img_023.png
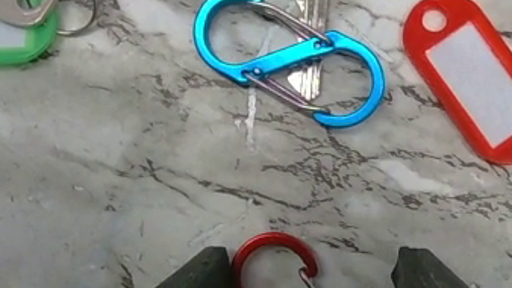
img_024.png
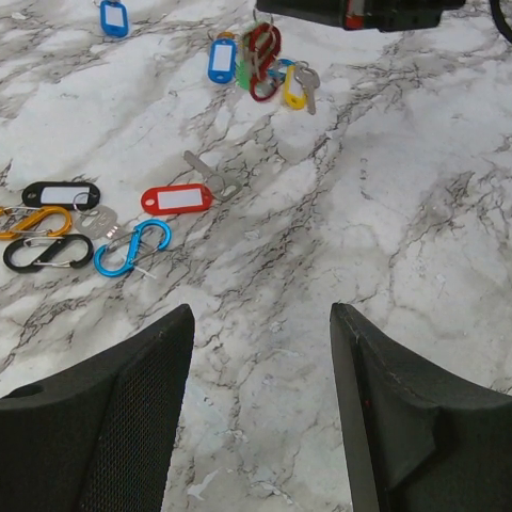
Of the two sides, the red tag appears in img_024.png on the left.
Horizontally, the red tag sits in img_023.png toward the right.
